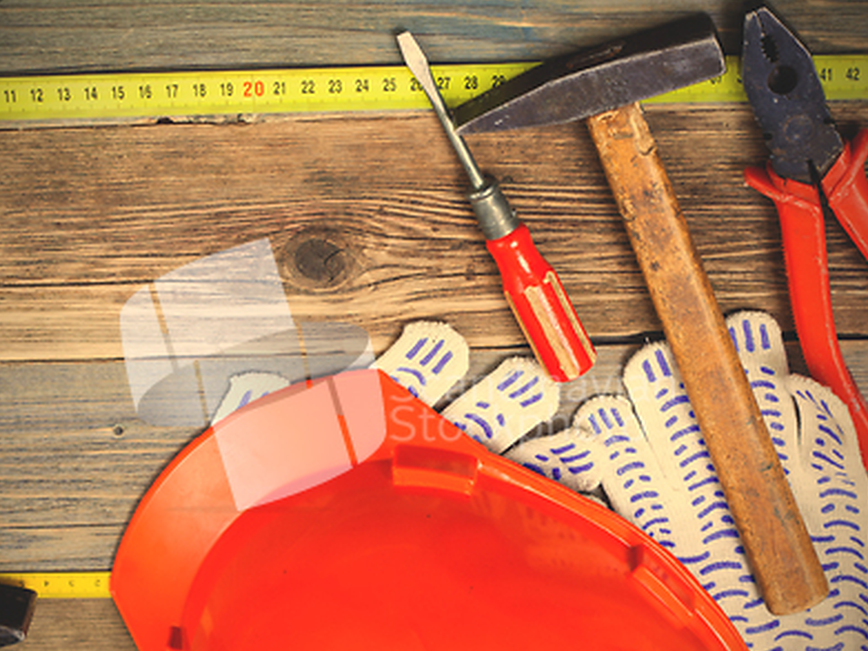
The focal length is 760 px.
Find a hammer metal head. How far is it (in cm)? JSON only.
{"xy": [600, 78], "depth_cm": 26.3}
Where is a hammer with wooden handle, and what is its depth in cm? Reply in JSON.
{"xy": [675, 274], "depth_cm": 27.8}
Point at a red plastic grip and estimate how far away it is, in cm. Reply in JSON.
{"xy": [820, 307], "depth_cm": 28.7}
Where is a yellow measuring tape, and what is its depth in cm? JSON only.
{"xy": [314, 98], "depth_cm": 29.8}
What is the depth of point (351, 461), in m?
0.277
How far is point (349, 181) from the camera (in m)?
0.301
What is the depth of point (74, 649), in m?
0.325
